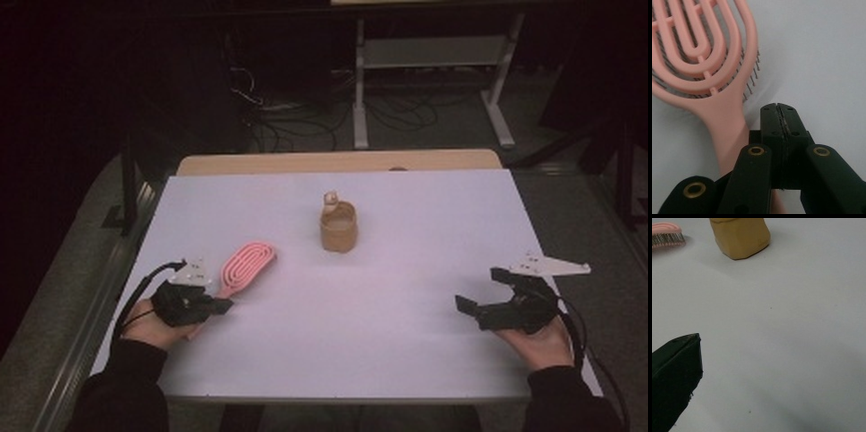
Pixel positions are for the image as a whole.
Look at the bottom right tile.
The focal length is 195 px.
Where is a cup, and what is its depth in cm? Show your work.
Pixel: (741, 233)
Edges: (715, 239), (770, 239)
Size in the image = 770 − 715 = 55 px
Physical size ≈ 8.2 cm
Depth = focal length × physical size / size in the image = 195 × 8.2 / 55 = 29.1 cm
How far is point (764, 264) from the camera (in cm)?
27.8
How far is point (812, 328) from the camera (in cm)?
18.8
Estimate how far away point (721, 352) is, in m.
0.188
